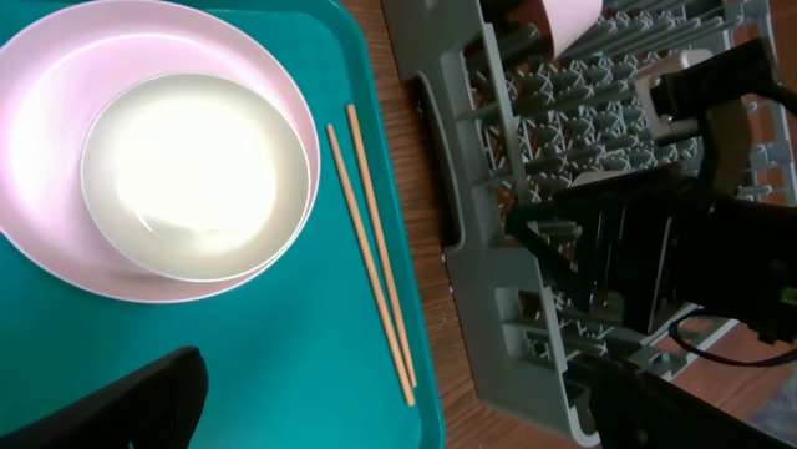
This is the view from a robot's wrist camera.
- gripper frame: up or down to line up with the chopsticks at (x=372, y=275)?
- For pointing at the chopsticks at (x=372, y=275), the required vertical shift in the gripper frame is down.
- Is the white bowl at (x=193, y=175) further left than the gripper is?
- Yes.
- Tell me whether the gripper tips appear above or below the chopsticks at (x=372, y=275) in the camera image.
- The gripper tips appear below the chopsticks at (x=372, y=275) in the camera image.
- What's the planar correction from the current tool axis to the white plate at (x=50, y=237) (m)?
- The alignment correction needed for the white plate at (x=50, y=237) in gripper coordinates is 0.19 m left and 0.03 m down.
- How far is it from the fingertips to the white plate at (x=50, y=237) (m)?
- Straight-line range from the fingertips to the white plate at (x=50, y=237): 0.23 m.
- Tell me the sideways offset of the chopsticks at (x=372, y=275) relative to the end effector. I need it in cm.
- The left/right displacement of the chopsticks at (x=372, y=275) relative to the tool tip is 2 cm left.
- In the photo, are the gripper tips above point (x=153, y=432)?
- Yes.
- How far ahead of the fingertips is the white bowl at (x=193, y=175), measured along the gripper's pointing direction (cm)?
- The approach-axis offset between the TCP and the white bowl at (x=193, y=175) is 18 cm.
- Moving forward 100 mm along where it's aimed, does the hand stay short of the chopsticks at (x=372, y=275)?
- Yes.
